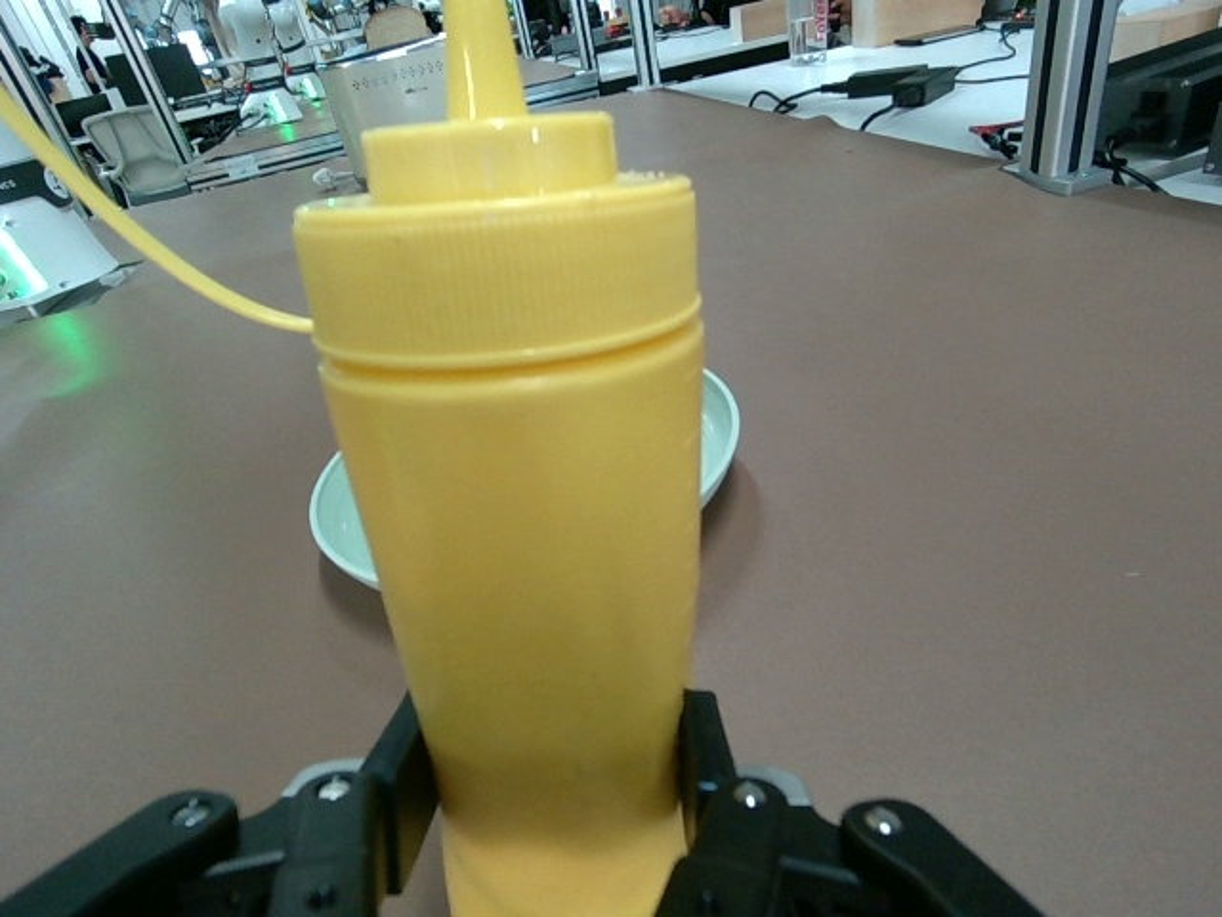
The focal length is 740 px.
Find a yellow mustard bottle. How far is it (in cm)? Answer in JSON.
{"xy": [506, 300], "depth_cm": 7.4}
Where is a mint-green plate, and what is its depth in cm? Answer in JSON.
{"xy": [337, 530], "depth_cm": 32.6}
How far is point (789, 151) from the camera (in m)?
0.85
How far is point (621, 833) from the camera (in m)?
0.11
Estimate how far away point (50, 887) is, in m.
0.10
